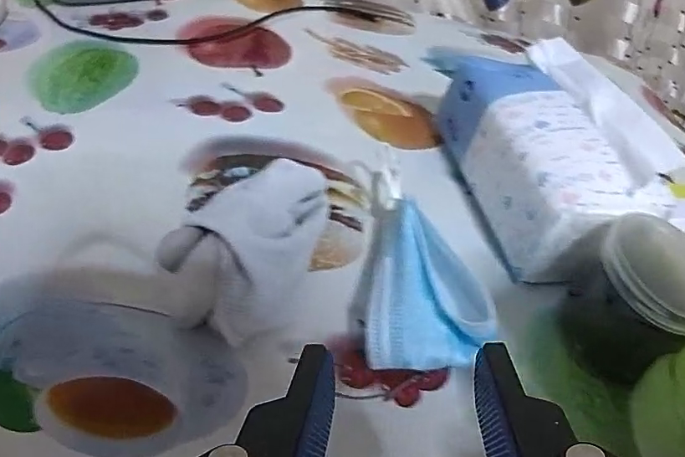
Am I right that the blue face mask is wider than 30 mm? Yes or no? Yes
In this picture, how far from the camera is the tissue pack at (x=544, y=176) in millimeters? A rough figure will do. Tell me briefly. Roughly 243 mm from the viewpoint.
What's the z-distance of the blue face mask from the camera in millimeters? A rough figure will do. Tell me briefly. It's about 207 mm away.
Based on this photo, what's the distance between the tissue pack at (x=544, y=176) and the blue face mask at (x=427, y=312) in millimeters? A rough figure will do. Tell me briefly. I get 91 mm.
